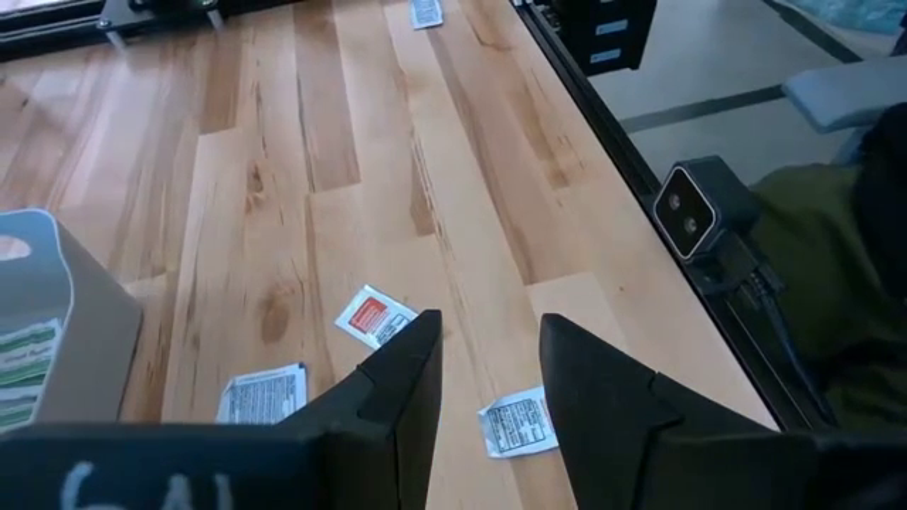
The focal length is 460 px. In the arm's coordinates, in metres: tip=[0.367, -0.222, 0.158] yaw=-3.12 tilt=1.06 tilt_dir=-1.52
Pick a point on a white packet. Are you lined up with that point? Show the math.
White packet: at (515, 420)
Spot straight below the gripper: (496, 495)
Offset right in the picture ~ 0.012 m
Offset up in the picture ~ 0.036 m
Picture right, in the arm's axes = (cos(yaw), sin(yaw)) = (cos(-3.12), sin(-3.12)) = (-1.000, -0.022)
Picture up, in the arm's axes = (-sin(yaw), cos(yaw)) = (0.022, -1.000)
Move = offset right * picture right + offset up * picture up = 0.012 * (-1.000, -0.022) + 0.036 * (0.022, -1.000) = (-0.011, -0.036) m
New position = tip + move = (0.367, -0.222) + (-0.011, -0.036) = (0.356, -0.258) m
Length of the move = sqrt((-0.011)**2 + (-0.036)**2) = 0.038 m
Lined up (within 0.02 m)? 0.038 >= 0.02, so no
